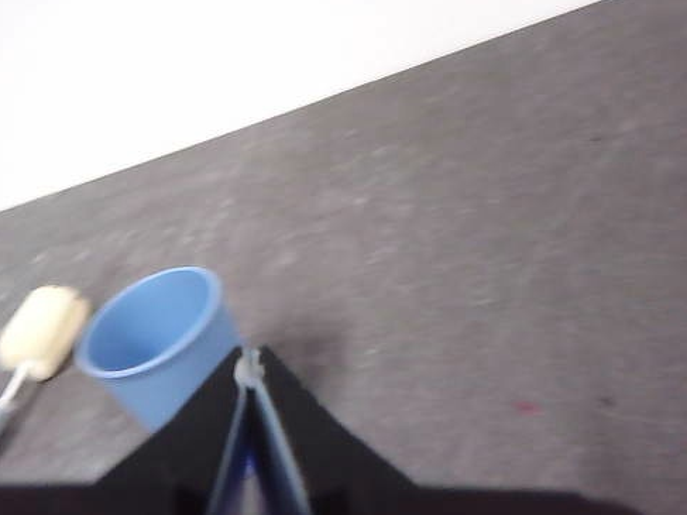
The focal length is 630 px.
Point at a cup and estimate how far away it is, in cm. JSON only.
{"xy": [162, 333], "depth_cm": 37.9}
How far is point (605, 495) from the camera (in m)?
0.27
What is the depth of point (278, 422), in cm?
9.6
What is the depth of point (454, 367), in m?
0.36
